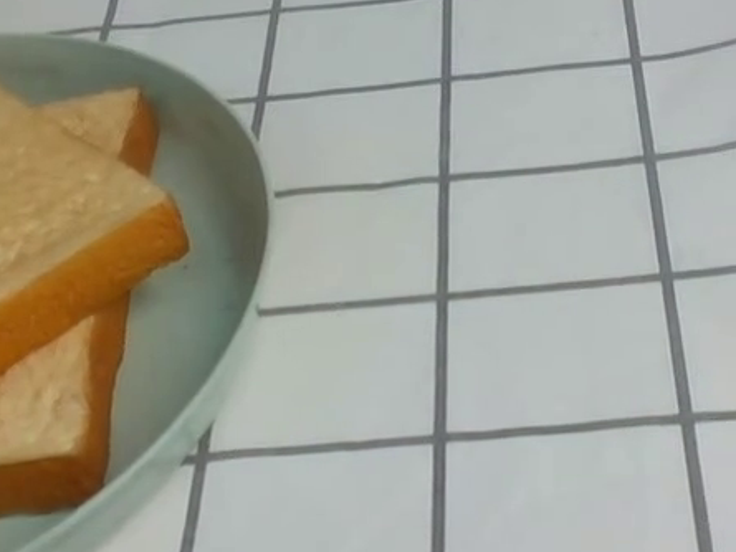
Please verify whether the lens is less than 30 inches from the spot at pixel (399,172).
yes
How far is the spot at pixel (202,521) from me, looking through this camera, in inches? Tell me briefly.
Somewhere near 11.2 inches.
Distance of the plate at (164,341) from the lens, in inches? Answer in a sentence.
The depth is 12.5 inches.
